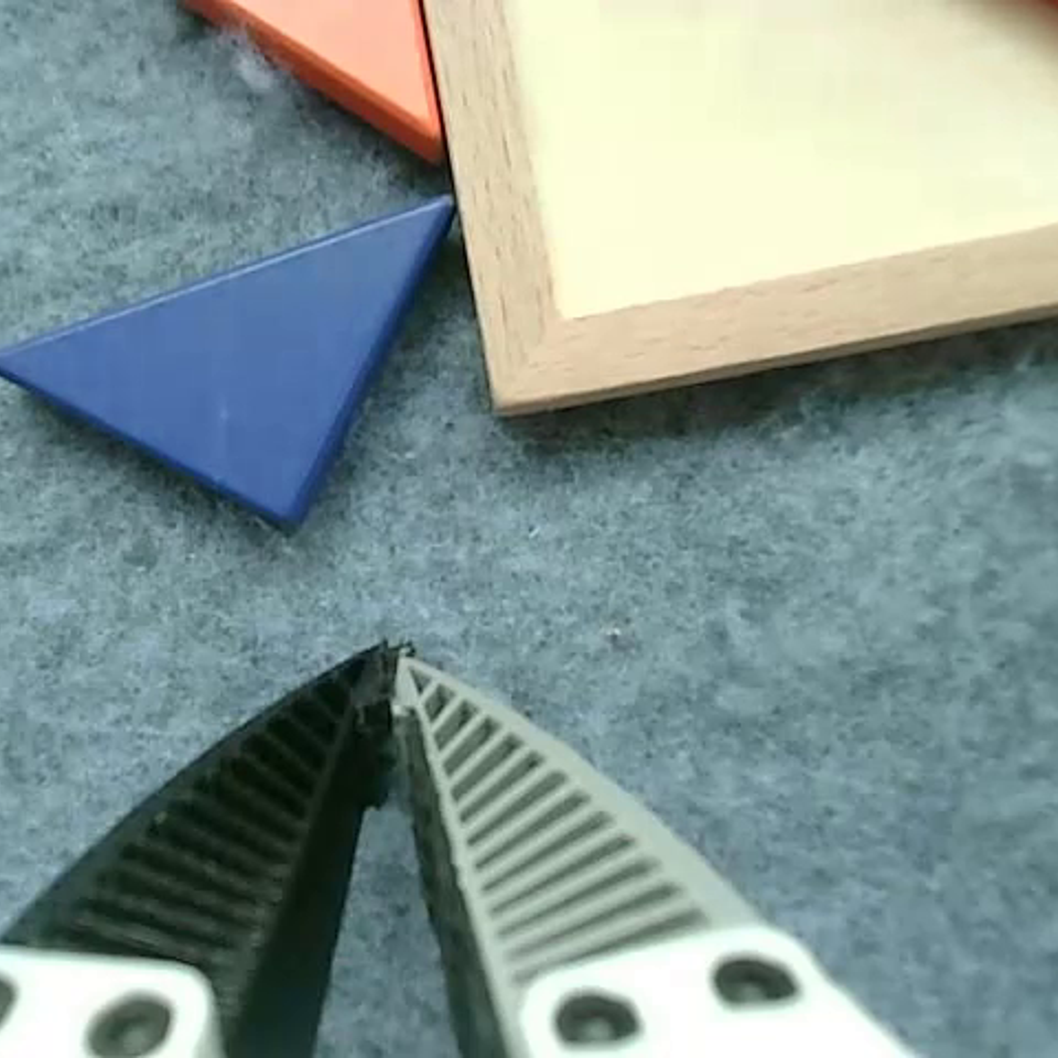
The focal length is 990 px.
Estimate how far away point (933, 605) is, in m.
0.13
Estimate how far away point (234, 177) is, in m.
0.14
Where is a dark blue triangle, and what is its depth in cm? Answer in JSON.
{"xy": [234, 375], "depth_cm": 12.8}
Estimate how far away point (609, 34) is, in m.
0.13
